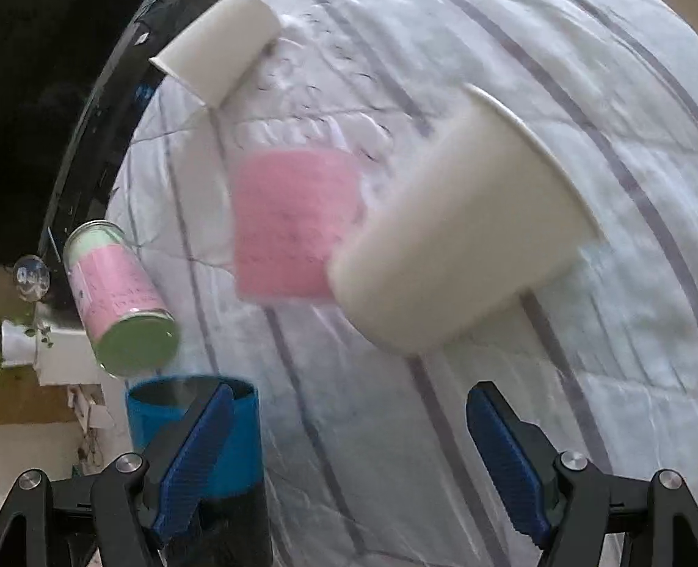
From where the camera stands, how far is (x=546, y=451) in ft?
0.243

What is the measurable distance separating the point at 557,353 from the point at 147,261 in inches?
11.93

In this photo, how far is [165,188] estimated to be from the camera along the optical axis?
0.289 metres

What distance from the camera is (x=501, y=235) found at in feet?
0.359

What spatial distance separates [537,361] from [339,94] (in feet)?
0.597

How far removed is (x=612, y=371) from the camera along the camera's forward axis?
12.2 cm

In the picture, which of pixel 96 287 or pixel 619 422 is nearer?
pixel 619 422

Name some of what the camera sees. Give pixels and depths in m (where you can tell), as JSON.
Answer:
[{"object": "black TV", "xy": [7, 116]}, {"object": "white paper cup", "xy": [453, 244], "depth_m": 0.116}]

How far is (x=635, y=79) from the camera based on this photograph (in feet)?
0.396

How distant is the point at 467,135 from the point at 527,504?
0.101 meters

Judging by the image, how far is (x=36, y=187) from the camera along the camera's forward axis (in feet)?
3.842

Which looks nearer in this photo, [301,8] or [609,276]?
[609,276]

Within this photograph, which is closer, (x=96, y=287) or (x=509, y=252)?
(x=509, y=252)

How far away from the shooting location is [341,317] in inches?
7.47

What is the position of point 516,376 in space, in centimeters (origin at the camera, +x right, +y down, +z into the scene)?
(7.0, 3.8, 14.2)

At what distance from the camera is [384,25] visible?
19.7cm

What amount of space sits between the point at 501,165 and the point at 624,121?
0.313ft

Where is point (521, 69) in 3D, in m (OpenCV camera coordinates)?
(0.086, -0.107, 0.152)
